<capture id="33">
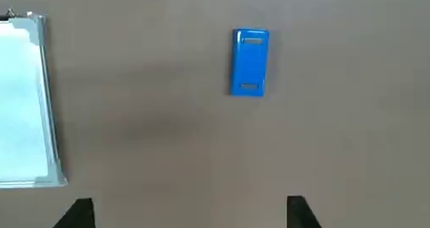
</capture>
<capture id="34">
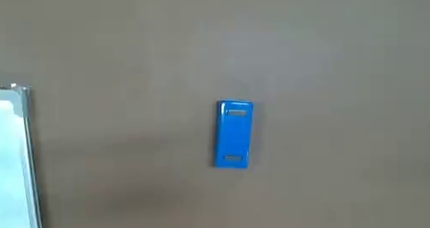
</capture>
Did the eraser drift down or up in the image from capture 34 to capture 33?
up
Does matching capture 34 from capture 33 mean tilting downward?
no
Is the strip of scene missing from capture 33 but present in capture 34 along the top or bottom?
top
